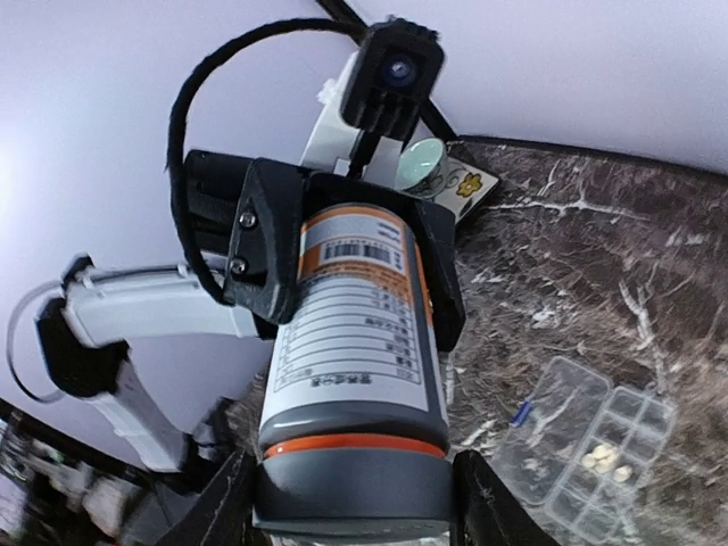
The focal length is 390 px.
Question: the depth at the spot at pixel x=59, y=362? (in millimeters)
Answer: 299 millimeters

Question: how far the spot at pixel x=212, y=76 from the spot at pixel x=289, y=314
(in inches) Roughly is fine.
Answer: 24 inches

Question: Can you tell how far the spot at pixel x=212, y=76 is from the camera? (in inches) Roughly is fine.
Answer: 22 inches

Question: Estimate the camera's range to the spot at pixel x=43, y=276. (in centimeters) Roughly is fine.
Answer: 54 centimeters

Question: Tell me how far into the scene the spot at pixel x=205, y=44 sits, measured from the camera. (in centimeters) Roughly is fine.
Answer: 54 centimeters

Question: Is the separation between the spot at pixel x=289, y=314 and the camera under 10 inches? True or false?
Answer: True

